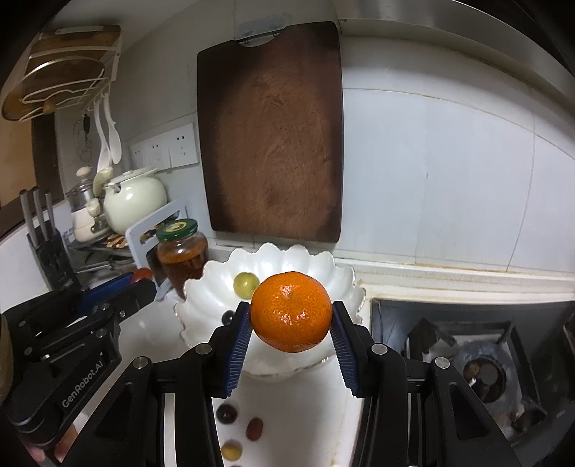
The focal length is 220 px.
Operator: Can you estimate how wide the orange at column 290, row 310 actually is?
Robot: about 0.041 meters
Operator: Which is more close to camera, the green fruit at column 246, row 282 or the orange at column 290, row 310?
Robot: the orange
Operator: At what distance from the camera does the bowl at column 210, row 295 appear?
Robot: about 0.368 meters
